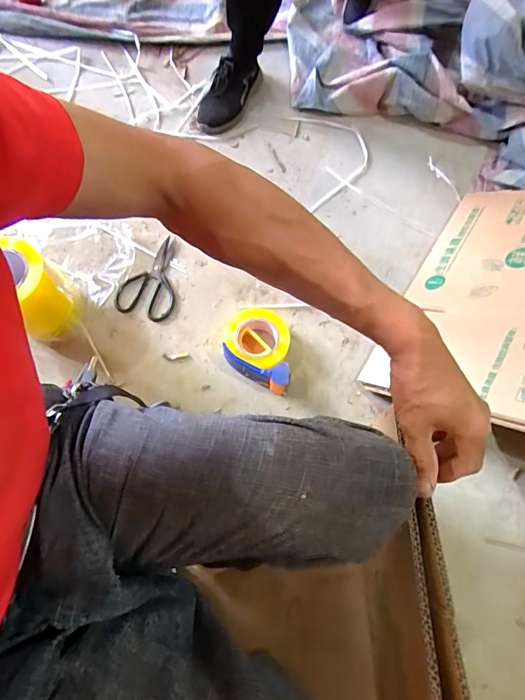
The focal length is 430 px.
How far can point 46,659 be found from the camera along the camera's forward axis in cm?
35.2

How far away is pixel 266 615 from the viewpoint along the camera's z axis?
753mm

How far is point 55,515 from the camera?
388 millimetres

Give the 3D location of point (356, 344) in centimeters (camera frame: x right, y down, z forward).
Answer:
(18.8, -1.1, 86.6)

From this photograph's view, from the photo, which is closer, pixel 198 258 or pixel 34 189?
pixel 34 189

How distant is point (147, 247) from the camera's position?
987 mm

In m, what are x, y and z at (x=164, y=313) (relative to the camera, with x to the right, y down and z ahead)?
(-0.210, -0.077, 0.921)

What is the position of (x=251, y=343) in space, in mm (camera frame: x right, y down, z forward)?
(-23, -14, 857)

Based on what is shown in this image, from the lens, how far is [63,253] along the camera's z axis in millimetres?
989

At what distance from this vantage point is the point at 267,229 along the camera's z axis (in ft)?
1.208

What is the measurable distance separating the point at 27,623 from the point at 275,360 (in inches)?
21.46

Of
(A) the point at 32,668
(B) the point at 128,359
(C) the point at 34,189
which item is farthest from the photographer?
(B) the point at 128,359

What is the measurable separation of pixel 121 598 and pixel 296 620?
486 millimetres

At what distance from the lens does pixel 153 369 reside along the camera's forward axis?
2.930 ft

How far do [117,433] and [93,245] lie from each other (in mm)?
699

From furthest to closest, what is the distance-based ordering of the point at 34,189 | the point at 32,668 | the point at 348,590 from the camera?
1. the point at 348,590
2. the point at 32,668
3. the point at 34,189

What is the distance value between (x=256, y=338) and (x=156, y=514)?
20.37 inches

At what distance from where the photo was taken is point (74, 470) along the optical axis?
40.1 cm

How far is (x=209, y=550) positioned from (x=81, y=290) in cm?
75.0

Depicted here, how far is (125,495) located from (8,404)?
0.445 feet

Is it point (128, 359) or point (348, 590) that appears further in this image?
point (128, 359)

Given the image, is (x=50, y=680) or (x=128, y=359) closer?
(x=50, y=680)

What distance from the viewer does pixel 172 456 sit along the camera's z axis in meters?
0.370
